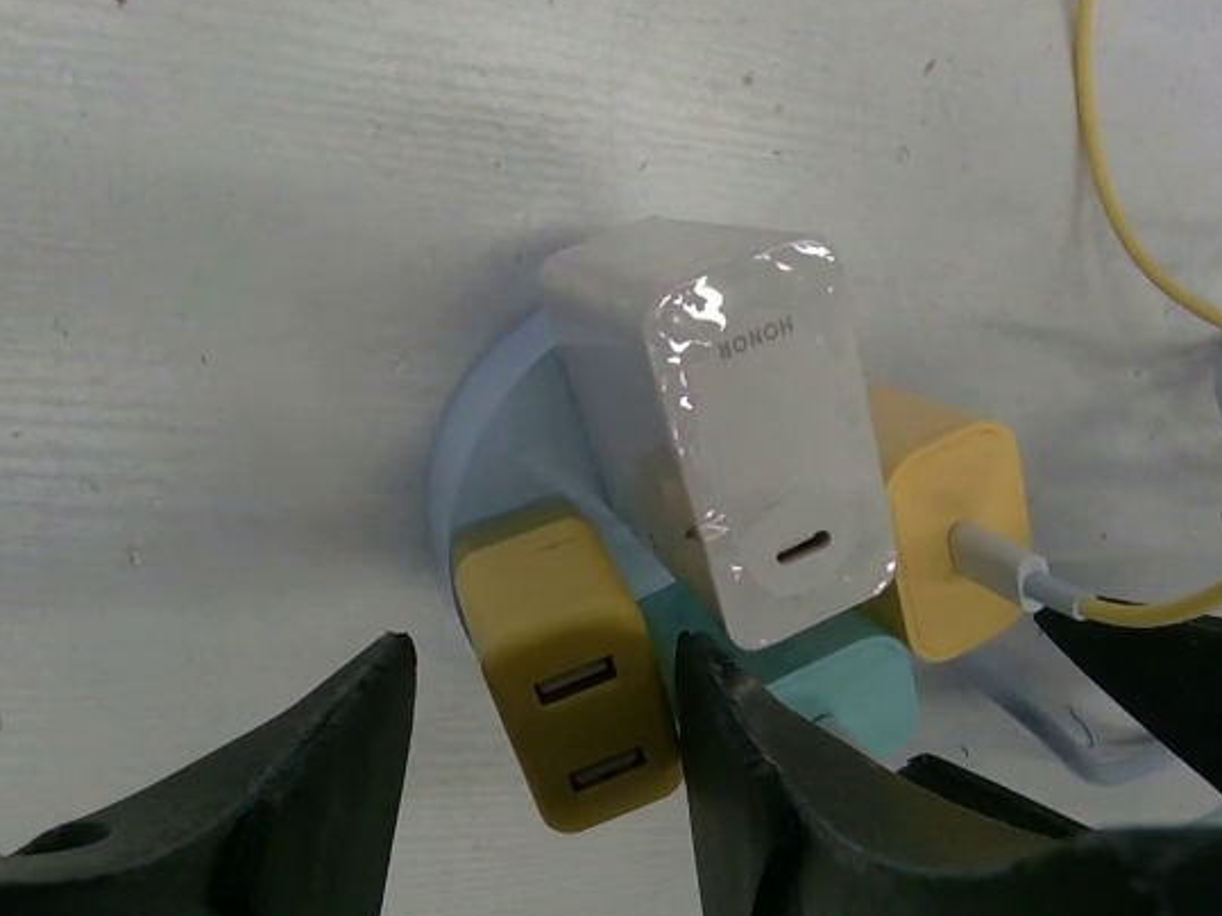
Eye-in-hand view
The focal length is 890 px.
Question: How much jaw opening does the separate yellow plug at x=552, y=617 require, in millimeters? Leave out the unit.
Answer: 25

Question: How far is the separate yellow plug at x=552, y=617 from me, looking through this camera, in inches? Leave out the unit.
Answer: 5.3

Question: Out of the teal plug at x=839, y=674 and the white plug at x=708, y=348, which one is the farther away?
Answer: teal plug

